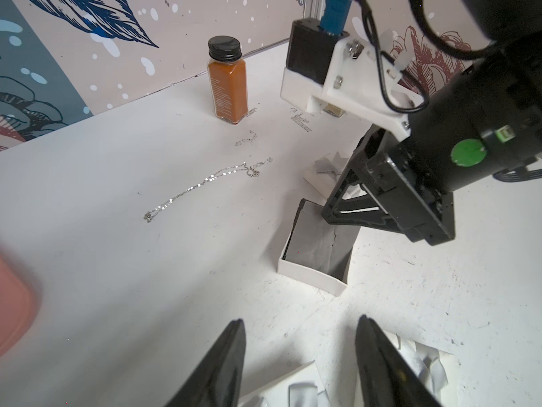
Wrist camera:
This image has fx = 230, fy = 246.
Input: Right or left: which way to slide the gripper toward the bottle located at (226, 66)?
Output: Left, I think.
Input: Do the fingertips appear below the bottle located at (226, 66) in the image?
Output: Yes.
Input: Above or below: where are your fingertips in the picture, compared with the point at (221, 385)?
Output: The fingertips appear above the point at (221, 385) in the picture.
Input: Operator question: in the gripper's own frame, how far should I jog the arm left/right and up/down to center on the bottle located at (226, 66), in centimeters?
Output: The gripper should go 10.1 cm left and 9.8 cm up.
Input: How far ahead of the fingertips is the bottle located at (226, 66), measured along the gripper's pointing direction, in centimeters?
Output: 29.2 cm in the pointing direction.
